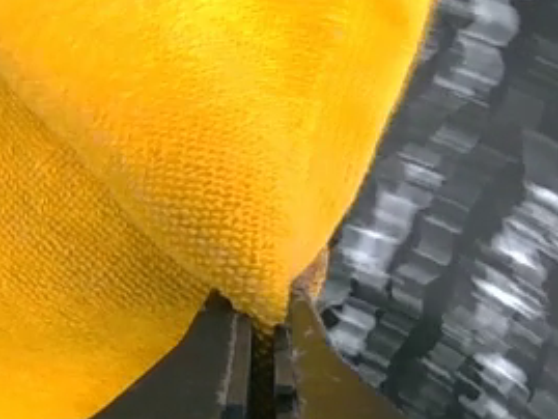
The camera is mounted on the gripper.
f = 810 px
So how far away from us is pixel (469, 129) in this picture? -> 56.6 cm
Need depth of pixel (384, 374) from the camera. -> 51.9 cm
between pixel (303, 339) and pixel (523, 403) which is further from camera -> Pixel (523, 403)
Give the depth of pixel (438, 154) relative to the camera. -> 55.4 cm
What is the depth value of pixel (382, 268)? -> 52.7 cm
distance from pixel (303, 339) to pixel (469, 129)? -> 47.7 cm
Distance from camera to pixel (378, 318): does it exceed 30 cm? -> Yep
